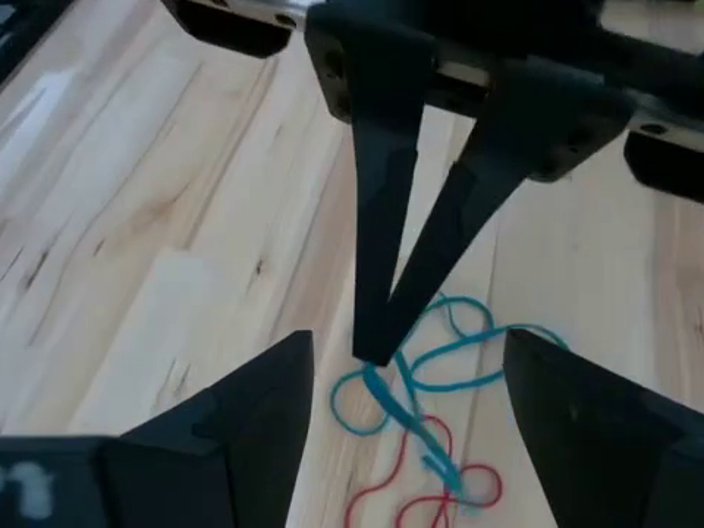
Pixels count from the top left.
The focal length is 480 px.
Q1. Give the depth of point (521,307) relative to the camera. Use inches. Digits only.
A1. 11.0

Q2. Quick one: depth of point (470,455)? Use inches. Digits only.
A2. 9.6

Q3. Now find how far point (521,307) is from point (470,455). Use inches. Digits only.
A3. 3.6

